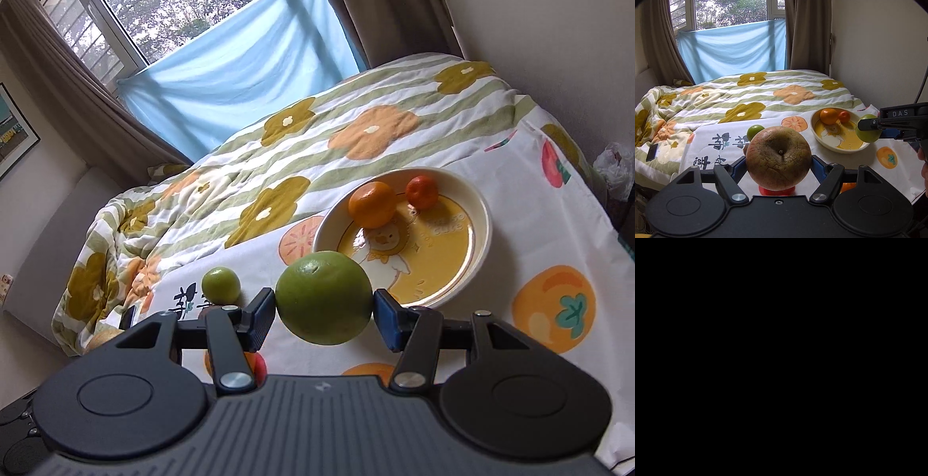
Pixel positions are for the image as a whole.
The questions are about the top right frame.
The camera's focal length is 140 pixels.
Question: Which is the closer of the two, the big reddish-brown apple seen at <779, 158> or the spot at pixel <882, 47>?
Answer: big reddish-brown apple seen at <779, 158>

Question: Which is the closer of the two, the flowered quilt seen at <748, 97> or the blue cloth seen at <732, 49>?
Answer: flowered quilt

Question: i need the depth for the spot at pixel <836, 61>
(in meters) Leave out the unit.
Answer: 1.302

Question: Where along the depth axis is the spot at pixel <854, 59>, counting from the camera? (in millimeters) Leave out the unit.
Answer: 1023

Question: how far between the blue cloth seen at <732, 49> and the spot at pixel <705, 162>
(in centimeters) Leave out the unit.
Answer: 147.7

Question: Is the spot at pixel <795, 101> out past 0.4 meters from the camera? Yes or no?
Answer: yes

